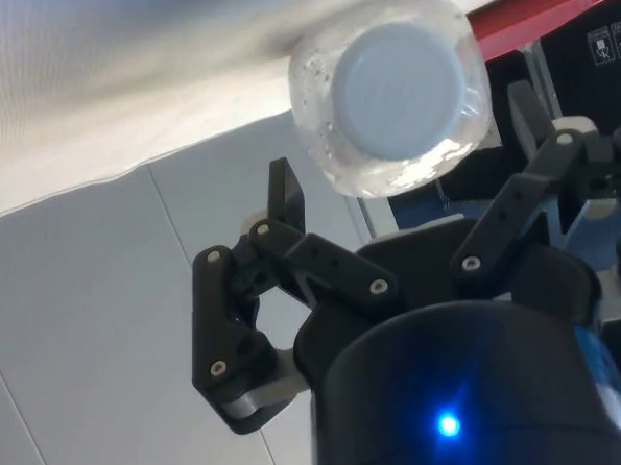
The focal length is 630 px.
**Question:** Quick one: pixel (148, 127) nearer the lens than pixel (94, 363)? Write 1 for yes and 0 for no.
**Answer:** 1

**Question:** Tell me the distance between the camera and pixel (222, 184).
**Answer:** 123.0 centimetres.

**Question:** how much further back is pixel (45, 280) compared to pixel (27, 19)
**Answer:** 100.0 centimetres.

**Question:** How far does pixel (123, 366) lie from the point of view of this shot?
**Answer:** 116.3 centimetres.

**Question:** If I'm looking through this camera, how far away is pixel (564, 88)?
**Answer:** 213.9 centimetres.

